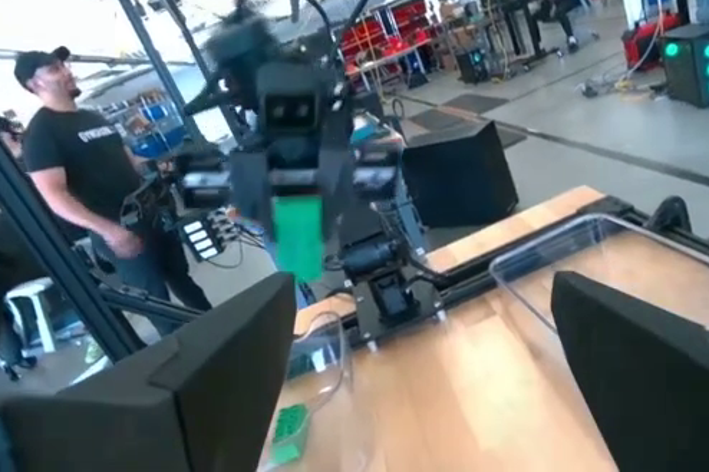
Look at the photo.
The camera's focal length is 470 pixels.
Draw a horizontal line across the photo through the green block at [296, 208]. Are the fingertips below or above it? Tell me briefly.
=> In the photo, the fingertips are below the green block at [296, 208].
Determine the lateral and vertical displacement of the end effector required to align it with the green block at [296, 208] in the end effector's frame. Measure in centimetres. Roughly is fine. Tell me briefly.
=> You'd move 8 cm left and 6 cm down.
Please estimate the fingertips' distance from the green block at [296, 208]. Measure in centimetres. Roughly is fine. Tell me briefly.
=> The fingertips are 23 cm from the green block at [296, 208].
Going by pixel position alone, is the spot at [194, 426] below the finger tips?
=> Yes.
